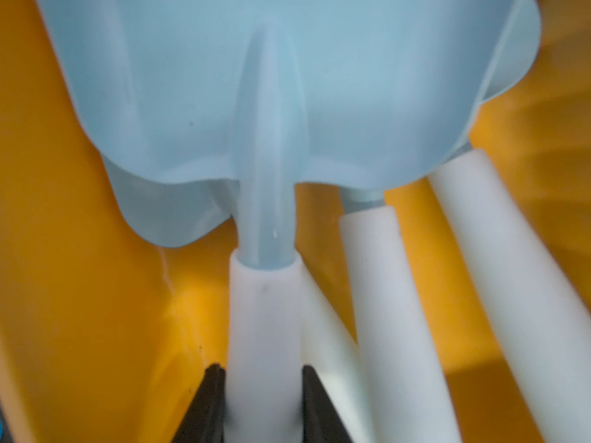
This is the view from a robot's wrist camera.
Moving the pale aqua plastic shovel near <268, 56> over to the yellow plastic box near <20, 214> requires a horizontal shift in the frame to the left.
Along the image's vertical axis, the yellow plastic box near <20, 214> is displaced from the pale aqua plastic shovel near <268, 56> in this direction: down.
